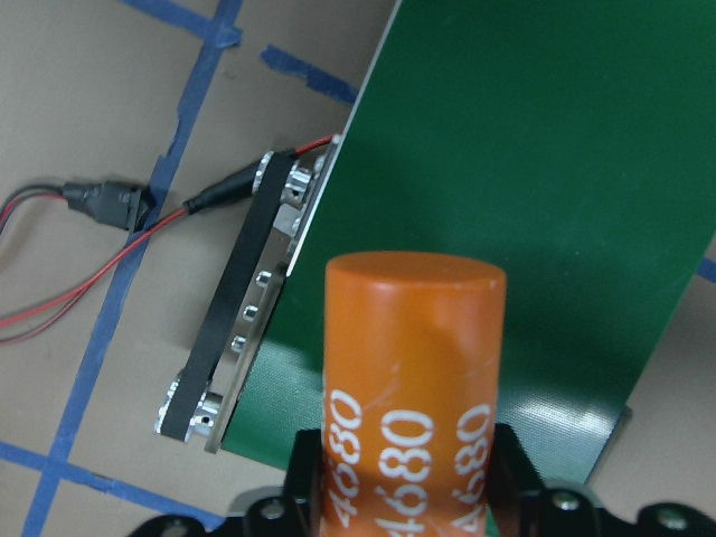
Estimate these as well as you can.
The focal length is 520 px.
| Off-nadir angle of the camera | 11 deg |
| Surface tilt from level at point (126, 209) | 6 deg |
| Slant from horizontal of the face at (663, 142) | 1 deg |
